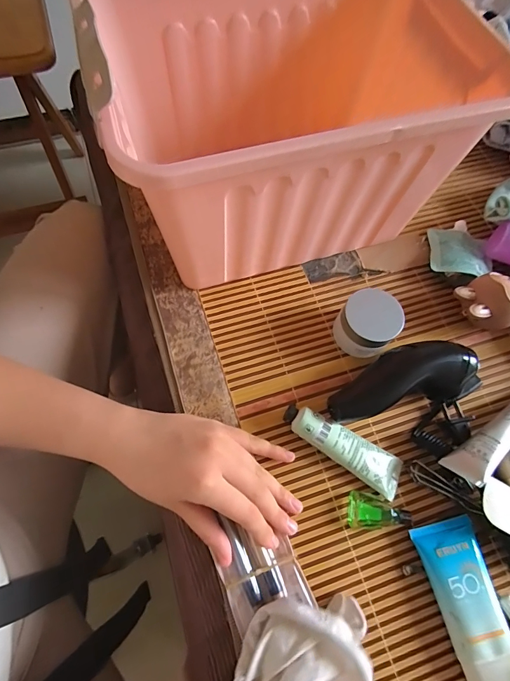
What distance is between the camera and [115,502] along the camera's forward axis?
846 mm

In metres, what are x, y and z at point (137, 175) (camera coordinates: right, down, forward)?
(-0.067, -0.093, 0.202)

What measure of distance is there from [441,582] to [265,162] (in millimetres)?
329

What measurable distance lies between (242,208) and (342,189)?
0.085 meters

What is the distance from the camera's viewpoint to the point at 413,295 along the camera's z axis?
38.4cm

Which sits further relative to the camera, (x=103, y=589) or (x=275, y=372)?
(x=103, y=589)

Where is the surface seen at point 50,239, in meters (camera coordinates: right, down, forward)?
(-0.224, -0.110, 0.388)

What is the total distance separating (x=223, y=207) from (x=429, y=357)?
0.679 feet

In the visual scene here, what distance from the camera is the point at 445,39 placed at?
0.318m

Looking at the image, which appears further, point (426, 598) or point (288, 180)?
point (426, 598)

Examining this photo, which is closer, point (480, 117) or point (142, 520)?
point (480, 117)

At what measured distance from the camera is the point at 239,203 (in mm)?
265

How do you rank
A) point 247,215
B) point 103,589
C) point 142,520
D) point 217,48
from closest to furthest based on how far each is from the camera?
1. point 247,215
2. point 217,48
3. point 103,589
4. point 142,520

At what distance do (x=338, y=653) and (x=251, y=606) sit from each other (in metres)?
0.068

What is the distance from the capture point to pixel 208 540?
27.5 centimetres

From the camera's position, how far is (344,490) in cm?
31.2

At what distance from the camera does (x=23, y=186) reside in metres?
1.019

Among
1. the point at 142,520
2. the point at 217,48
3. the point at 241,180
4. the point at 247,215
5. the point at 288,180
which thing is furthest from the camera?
the point at 142,520

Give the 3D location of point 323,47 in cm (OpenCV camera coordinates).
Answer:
(6.8, -29.0, 35.7)

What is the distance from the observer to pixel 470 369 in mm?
312

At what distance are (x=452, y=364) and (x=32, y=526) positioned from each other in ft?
1.452

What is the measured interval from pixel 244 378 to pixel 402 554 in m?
0.197

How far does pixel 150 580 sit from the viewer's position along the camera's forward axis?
25.05 inches
